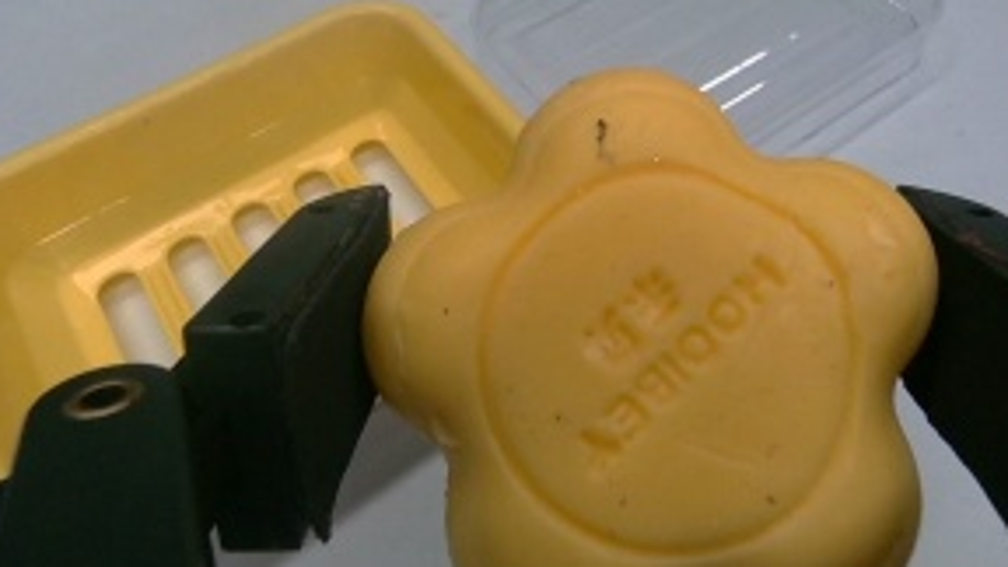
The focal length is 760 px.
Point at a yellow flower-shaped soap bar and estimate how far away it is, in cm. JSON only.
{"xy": [649, 320], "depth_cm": 6.5}
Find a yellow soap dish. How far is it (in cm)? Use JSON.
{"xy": [75, 246], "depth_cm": 18.7}
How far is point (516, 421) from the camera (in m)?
0.06
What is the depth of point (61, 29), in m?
0.25
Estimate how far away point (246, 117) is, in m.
0.20
